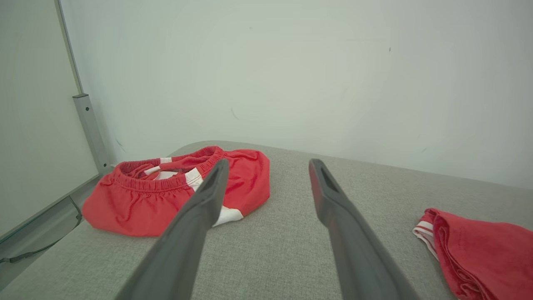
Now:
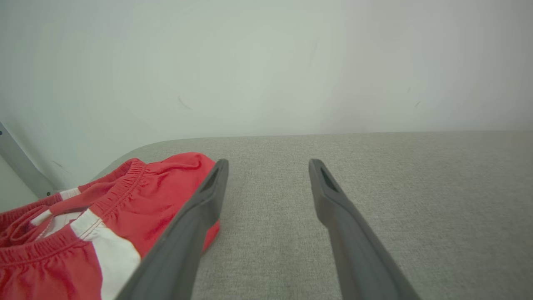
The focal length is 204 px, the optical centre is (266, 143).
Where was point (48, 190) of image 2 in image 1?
[106, 162]
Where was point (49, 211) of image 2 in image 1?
[158, 167]
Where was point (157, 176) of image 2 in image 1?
[233, 159]
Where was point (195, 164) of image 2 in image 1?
[255, 157]
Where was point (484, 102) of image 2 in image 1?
[487, 158]
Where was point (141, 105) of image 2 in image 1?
[201, 109]
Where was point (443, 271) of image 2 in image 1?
[406, 247]
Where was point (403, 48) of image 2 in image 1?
[418, 103]
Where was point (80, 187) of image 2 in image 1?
[173, 158]
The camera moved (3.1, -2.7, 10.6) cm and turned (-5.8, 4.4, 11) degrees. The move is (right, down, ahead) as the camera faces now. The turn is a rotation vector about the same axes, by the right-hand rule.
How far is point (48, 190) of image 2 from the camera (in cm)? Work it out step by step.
Same point in image 1: (106, 162)
Lens distortion: too large to triangulate
Depth ≈ 56.7 cm
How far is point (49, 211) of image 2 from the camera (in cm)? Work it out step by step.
Same point in image 1: (158, 167)
Lens distortion: too large to triangulate
Depth ≈ 18.4 cm
